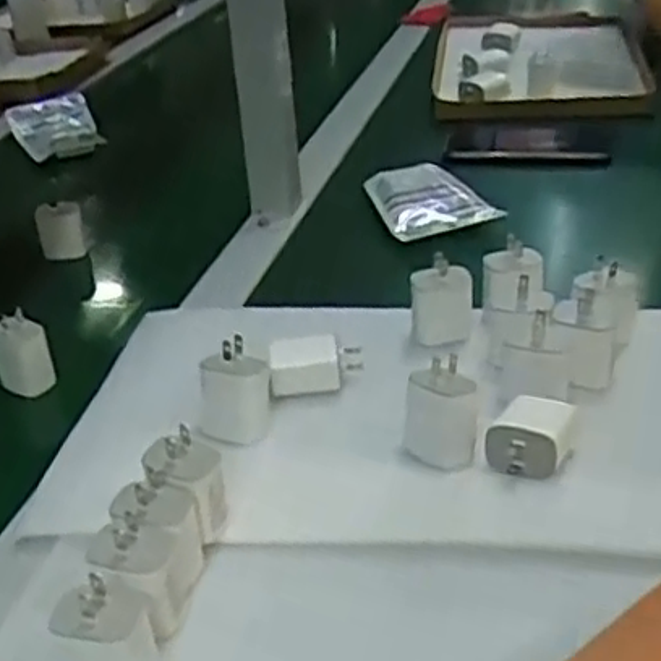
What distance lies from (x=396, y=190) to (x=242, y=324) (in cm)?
22.7

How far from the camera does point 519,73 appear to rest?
1.128 m

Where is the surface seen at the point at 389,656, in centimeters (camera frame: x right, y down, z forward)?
(2.8, 15.3, 44.3)

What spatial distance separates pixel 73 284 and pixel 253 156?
345mm

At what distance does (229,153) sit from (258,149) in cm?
7.5

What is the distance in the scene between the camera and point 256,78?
2.750ft

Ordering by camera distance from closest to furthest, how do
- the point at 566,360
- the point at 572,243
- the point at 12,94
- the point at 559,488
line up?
the point at 559,488 < the point at 566,360 < the point at 572,243 < the point at 12,94

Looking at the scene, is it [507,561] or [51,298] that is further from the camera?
[51,298]

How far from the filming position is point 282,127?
865 millimetres

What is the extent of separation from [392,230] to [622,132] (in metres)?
0.353

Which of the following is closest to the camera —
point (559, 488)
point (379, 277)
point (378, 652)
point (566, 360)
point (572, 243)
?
point (378, 652)

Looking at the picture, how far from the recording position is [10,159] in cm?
109.8

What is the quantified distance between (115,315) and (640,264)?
2.067ft

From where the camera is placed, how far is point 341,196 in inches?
33.77

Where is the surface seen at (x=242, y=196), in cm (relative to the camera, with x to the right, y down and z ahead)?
(-8.3, -12.6, 88.8)

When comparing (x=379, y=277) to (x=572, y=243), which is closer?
(x=379, y=277)

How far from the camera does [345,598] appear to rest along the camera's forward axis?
0.458 m

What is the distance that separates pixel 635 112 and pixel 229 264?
1.645ft

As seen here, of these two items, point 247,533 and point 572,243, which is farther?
point 572,243

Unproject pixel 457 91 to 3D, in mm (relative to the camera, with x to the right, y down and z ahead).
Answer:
(147, -277, 1103)

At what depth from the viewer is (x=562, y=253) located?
43.49 inches

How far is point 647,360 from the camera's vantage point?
603 mm

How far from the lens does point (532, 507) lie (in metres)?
0.522
